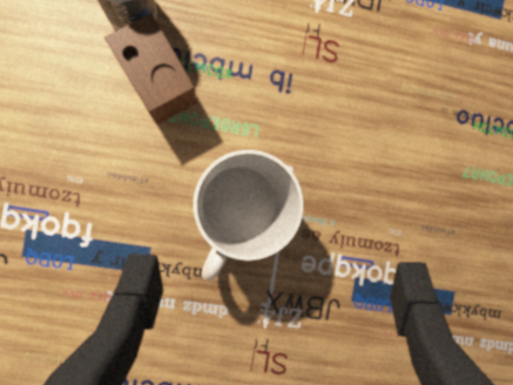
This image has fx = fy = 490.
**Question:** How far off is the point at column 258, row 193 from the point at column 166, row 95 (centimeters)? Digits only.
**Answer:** 12.3

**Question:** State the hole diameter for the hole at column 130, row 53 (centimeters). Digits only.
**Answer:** 1.2

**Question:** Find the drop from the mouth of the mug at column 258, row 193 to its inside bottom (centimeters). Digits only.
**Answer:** 9.5

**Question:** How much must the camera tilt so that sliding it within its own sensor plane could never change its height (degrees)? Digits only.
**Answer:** 6

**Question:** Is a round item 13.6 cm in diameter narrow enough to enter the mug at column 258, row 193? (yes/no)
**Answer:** No.

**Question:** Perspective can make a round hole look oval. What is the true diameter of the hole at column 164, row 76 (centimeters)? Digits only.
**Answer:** 2.0

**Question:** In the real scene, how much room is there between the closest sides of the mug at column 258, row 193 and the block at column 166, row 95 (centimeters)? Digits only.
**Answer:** 5.9

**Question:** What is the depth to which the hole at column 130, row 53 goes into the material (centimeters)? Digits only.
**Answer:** 1.1

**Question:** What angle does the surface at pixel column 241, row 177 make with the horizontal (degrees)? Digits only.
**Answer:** 0

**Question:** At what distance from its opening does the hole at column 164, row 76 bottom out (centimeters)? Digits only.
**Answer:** 0.4

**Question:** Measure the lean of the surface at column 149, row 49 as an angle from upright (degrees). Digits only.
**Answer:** 90

